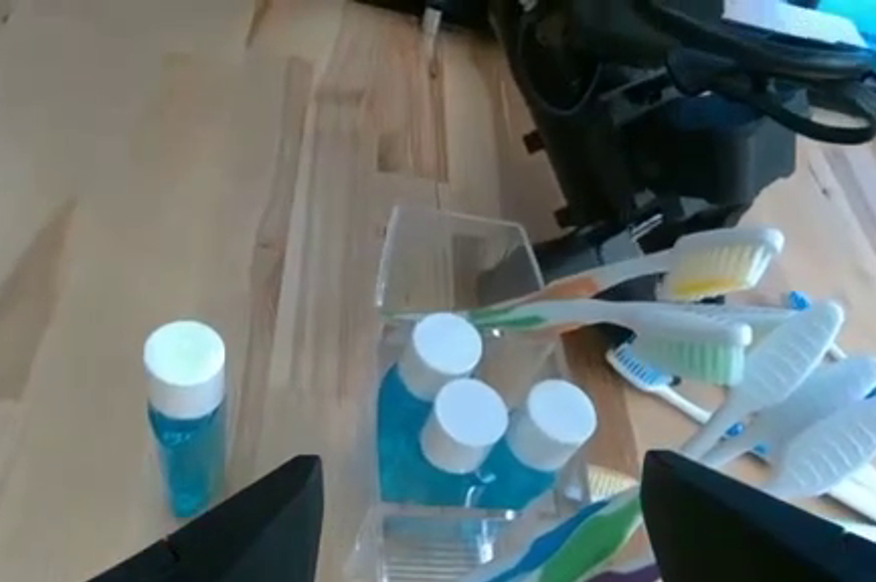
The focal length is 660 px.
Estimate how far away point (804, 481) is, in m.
0.14
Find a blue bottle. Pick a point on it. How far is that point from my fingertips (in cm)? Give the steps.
Where the fingertips would meet: pixel (495, 474), depth ≈ 10.9 cm
Blue bottle: pixel (440, 360), depth ≈ 19.7 cm
Ahead = object depth - fingertip depth = 19.7 - 10.9 = 8.8 cm
Right of the fingertips ≈ -0.8 cm
Down from the fingertips ≈ -1.9 cm
Distance = √(ahead² + right² + down²) = √(8.8² + (-0.8)² + (-1.9)²) = 9.0 cm
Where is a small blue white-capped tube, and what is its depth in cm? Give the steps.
Pixel: (183, 346)
Opposite edges: (150, 419), (225, 417)
Size in pixels = √((225 - 150)² + (419 - 417)²) = 75 px
True size ≈ 2.2 cm
Depth = focal length · true size / size in pixels = 660 · 2.2 / 75 = 19.4 cm
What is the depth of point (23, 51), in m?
0.36
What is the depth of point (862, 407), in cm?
14.2
